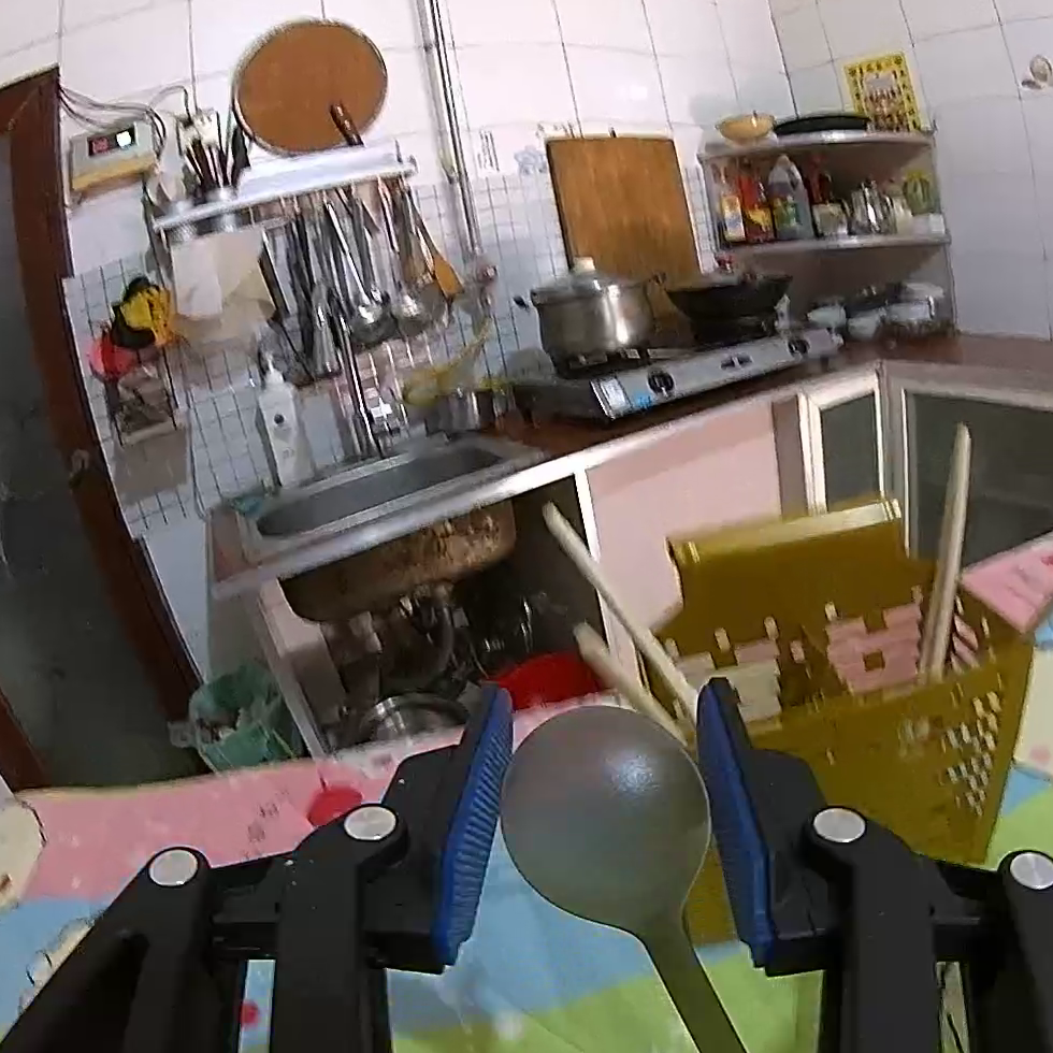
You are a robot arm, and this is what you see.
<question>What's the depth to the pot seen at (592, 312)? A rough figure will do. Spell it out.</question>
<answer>One hundred twenty-nine centimetres</answer>
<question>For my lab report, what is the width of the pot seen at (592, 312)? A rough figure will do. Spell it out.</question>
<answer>Twenty-three centimetres</answer>
